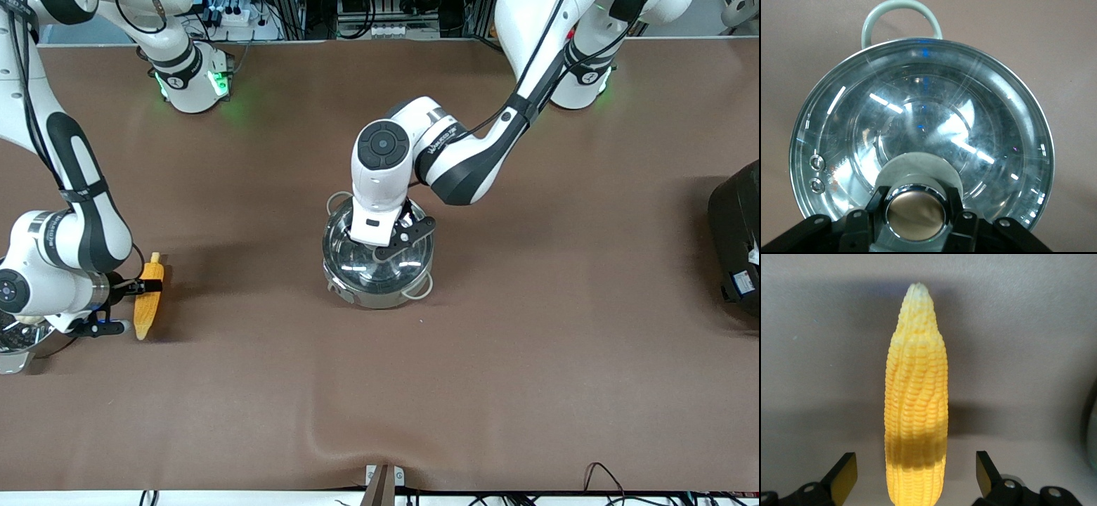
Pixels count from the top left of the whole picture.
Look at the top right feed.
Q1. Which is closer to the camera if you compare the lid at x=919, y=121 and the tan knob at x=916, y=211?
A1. tan knob

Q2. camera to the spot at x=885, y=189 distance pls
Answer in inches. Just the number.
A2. 6.0

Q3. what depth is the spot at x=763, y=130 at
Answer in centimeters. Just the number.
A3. 31.4

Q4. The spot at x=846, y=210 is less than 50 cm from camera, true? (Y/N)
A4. Y.

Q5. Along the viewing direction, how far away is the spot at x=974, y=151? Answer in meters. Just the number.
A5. 0.224

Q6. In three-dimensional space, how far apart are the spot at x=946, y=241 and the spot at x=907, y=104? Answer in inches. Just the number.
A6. 5.9

